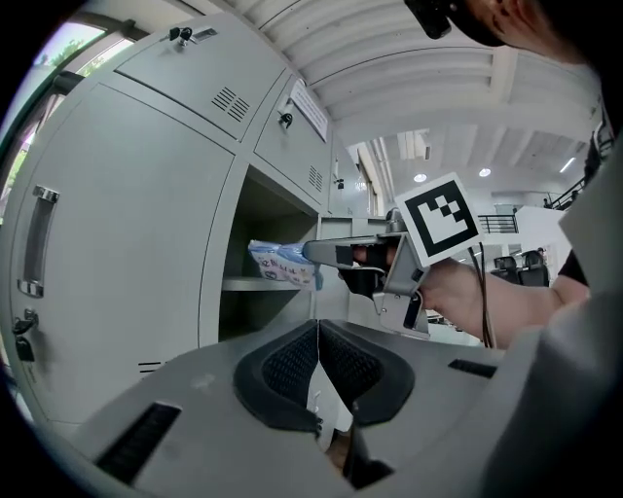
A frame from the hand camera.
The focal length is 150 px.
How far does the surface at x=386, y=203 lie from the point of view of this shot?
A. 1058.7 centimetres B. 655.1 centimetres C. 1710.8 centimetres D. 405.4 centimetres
B
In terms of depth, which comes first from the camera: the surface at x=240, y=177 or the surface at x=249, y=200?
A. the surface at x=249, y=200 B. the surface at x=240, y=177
B
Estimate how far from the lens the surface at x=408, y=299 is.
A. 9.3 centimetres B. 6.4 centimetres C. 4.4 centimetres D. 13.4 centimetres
D
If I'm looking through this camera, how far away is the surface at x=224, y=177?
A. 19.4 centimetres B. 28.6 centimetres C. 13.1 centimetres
A
